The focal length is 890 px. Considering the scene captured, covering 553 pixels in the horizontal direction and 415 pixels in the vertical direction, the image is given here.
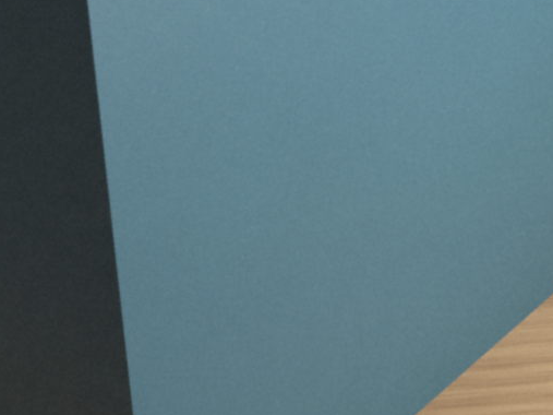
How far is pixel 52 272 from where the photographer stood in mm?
250

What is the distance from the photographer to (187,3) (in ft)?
0.717

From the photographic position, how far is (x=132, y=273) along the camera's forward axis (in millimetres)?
232

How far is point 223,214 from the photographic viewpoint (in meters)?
0.252

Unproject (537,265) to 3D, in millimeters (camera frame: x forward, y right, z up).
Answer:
(445, 131, -29)

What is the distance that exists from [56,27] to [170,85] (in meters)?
0.030

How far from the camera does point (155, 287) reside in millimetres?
240

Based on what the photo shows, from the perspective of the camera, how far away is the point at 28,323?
27.2 centimetres

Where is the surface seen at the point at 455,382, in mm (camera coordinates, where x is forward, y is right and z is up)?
(408, 82, -81)

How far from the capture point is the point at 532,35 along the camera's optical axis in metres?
0.365

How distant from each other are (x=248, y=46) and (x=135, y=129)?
4.2 centimetres

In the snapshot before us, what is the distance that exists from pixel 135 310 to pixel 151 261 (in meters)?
0.014

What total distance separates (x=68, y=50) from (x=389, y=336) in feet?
0.620

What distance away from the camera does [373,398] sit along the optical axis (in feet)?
1.160

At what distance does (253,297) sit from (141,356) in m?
0.044

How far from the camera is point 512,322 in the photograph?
1.452ft

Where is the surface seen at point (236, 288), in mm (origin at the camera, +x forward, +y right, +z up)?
(266, -12, -24)
